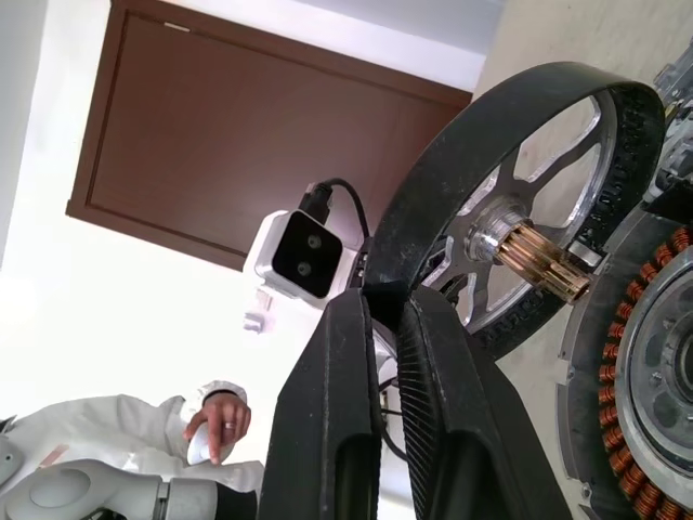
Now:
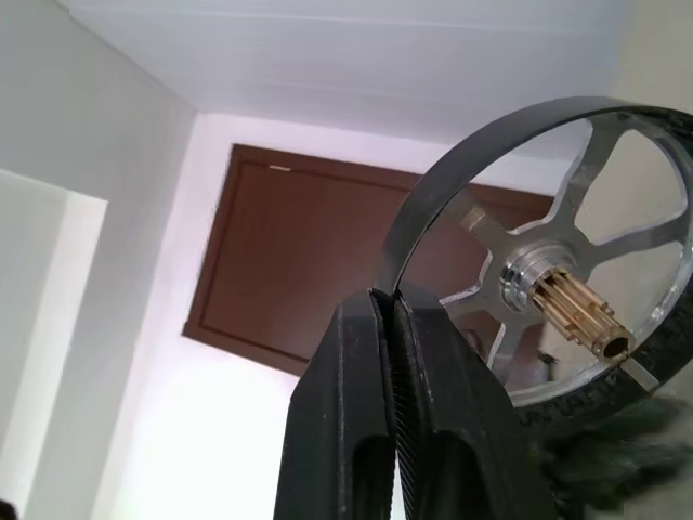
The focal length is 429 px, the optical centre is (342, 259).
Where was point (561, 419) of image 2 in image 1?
moved
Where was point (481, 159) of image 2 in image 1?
on the gripper
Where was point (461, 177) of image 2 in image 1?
on the gripper
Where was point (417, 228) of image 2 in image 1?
on the gripper
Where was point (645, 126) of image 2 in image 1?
on the gripper
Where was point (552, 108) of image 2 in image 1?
on the gripper
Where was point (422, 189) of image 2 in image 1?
on the gripper
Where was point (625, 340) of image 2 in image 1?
on the gripper
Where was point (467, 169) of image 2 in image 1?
on the gripper
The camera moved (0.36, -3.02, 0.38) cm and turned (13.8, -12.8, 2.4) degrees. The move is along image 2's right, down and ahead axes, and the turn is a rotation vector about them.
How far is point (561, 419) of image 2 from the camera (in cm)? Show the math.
Match in image 1: it moved, so can't triangulate
Estimated depth: about 12.8 cm
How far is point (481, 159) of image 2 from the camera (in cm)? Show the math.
Match in image 1: it moves with the camera, so can't triangulate
Estimated depth: about 8.2 cm
